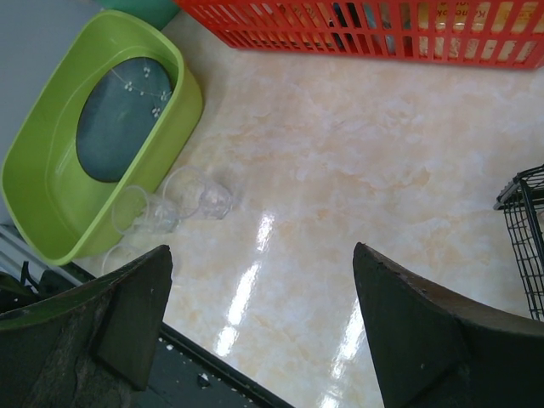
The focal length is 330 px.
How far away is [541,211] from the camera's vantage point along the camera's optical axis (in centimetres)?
29.5

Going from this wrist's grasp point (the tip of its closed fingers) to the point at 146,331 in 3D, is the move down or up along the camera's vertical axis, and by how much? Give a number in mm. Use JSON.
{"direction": "down", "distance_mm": 24}

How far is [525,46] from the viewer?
0.935 ft

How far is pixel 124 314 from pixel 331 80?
15.17 inches

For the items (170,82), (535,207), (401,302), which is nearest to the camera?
(401,302)

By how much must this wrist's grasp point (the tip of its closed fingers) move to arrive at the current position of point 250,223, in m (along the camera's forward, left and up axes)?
(0.273, 0.024, -0.002)

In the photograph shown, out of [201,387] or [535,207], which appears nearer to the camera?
[535,207]

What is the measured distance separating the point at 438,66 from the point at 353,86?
93 millimetres

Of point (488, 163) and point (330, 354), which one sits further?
point (330, 354)

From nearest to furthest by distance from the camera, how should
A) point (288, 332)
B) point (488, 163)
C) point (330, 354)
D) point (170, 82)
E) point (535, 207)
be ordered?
1. point (535, 207)
2. point (488, 163)
3. point (330, 354)
4. point (288, 332)
5. point (170, 82)

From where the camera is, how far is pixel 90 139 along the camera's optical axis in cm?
55.5

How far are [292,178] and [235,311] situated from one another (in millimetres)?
177

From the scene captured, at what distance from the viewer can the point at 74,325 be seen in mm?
73

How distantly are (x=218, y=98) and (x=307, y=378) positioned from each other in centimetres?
38.5

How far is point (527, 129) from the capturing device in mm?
314

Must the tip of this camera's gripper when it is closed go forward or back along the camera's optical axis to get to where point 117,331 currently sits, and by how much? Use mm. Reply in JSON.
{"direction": "back", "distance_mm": 55}

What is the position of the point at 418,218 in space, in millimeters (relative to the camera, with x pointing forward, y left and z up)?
(340, -150, -12)

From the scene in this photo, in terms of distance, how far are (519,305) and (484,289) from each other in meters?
0.028

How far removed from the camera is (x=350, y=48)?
37.9cm

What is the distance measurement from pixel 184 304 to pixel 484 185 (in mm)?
375

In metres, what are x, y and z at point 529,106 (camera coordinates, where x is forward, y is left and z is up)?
(0.317, -0.248, 0.096)

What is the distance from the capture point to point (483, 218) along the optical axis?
1.034ft

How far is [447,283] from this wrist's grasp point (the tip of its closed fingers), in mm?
247

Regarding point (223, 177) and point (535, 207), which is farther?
point (223, 177)

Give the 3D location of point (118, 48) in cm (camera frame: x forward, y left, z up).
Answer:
(55.7, 25.9, 26.8)

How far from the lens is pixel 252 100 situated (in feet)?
1.502

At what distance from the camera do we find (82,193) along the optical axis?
569 mm
